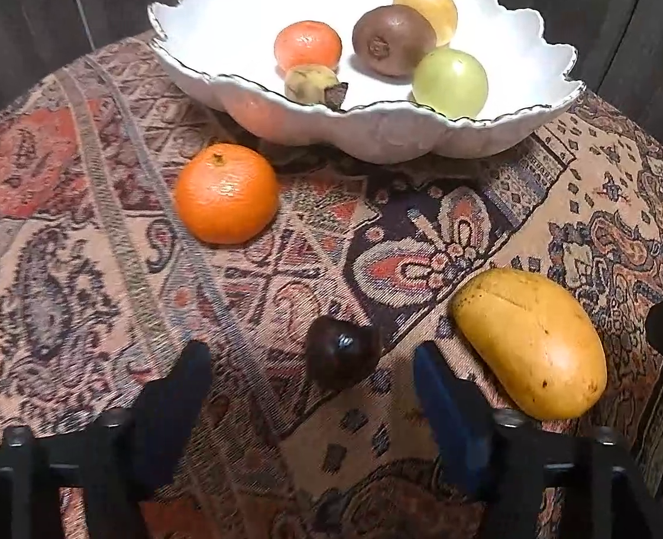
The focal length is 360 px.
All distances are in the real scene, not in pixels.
distance the point at 565,9 to the point at 519,351 ... 41.1 centimetres.
the point at 168,536 ↔ the point at 163,35 distance ... 24.6 centimetres.
how much farther the point at 90,56 is than the point at 163,35 ... 9.9 centimetres.
the point at 559,406 depth value ... 11.0 centimetres.
camera range to the point at 512,367 ... 12.0 centimetres.
the point at 90,56 distance from the point at 512,367 ... 42.1 centimetres.
